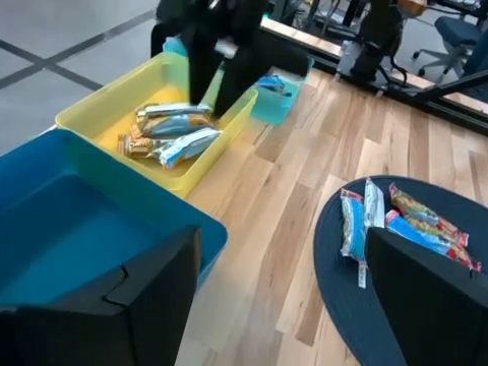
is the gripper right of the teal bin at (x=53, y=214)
Yes.
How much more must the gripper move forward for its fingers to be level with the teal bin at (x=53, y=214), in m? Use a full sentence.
The axial distance from the jaws to the teal bin at (x=53, y=214) is 0.257 m.
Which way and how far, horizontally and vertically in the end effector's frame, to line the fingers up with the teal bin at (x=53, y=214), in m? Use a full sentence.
The in-plane displacement from the gripper axis to the teal bin at (x=53, y=214) amounts to 0.257 m to the left and 0.109 m down.
